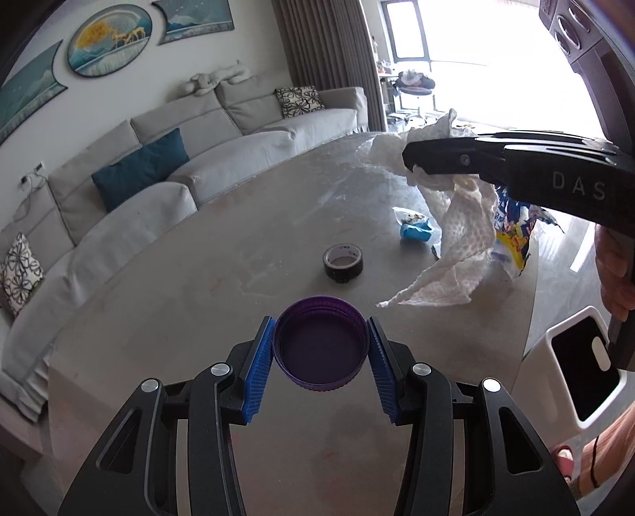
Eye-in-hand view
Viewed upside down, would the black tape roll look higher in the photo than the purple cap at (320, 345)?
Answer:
no
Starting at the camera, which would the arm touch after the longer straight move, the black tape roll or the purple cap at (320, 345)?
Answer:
the black tape roll
